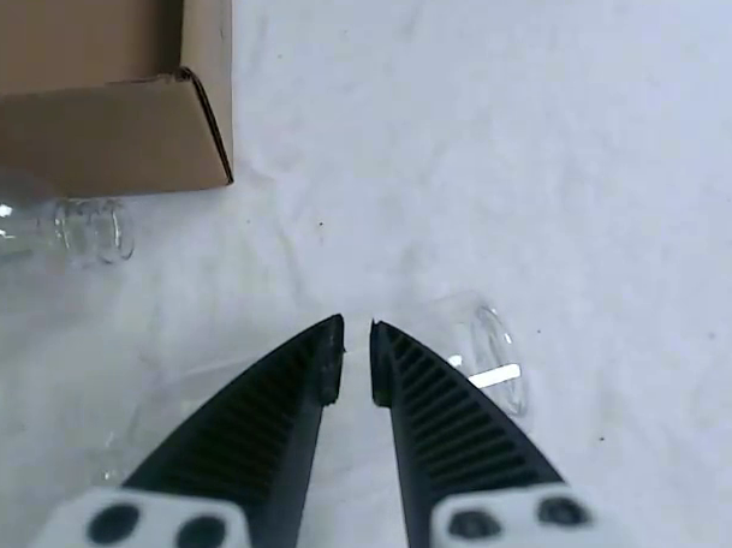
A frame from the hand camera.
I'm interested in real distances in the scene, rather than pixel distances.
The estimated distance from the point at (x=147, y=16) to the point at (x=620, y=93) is 20.7 cm.
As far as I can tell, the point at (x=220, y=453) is 9.3 cm from the camera.
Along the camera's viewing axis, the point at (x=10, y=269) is 19.3 cm out.
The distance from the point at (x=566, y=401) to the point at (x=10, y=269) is 19.8 cm.
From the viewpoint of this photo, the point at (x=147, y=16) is 23.4 cm away.
